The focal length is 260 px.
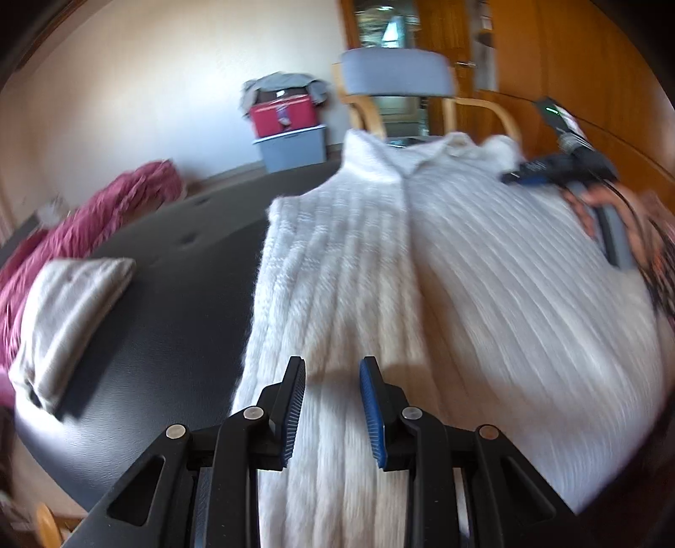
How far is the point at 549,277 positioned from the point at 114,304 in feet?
1.548

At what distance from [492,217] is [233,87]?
2.463 metres

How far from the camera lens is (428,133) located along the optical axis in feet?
7.506

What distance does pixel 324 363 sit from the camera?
137 mm

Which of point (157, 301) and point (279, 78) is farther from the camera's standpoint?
point (279, 78)

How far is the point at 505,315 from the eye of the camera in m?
0.148

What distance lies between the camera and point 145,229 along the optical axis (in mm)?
393

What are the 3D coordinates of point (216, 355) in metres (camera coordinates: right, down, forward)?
(-0.087, 0.045, 0.178)

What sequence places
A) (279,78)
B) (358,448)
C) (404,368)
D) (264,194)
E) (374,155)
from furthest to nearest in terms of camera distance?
1. (279,78)
2. (264,194)
3. (374,155)
4. (404,368)
5. (358,448)

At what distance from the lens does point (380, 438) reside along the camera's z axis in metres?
0.069

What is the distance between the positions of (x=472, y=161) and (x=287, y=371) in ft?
1.340

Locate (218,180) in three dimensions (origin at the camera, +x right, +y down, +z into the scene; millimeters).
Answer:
(-1101, -1106, 2161)

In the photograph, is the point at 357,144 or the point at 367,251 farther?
the point at 357,144

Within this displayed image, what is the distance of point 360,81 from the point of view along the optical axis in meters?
0.693

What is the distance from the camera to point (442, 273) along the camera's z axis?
0.605 ft

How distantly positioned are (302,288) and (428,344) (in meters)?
0.090

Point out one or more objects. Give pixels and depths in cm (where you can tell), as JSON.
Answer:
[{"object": "grey bin", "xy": [292, 148], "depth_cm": 181.1}, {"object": "dark table", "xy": [178, 304], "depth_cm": 22.6}, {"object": "red box", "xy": [279, 116], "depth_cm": 159.7}, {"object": "small folded grey cloth", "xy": [68, 320]}, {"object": "red blanket", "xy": [89, 223]}, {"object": "grey chair", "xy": [396, 72]}]

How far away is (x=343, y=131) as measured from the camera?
6.890 feet
